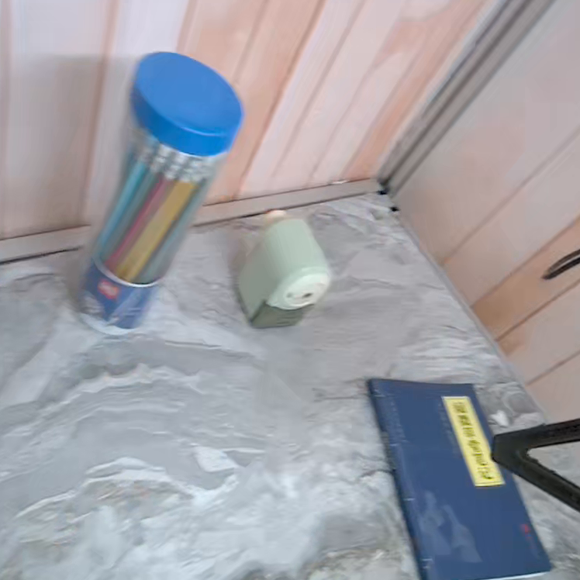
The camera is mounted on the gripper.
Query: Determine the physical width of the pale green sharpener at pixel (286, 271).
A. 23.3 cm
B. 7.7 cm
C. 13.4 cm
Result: B
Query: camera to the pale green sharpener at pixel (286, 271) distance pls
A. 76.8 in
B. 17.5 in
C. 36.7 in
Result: B
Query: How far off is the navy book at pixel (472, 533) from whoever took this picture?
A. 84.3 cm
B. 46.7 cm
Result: B
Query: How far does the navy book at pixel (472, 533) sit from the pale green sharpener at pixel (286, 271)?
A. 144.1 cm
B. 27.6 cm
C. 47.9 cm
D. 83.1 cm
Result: B
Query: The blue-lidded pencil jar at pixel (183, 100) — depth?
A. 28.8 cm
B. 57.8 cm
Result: A
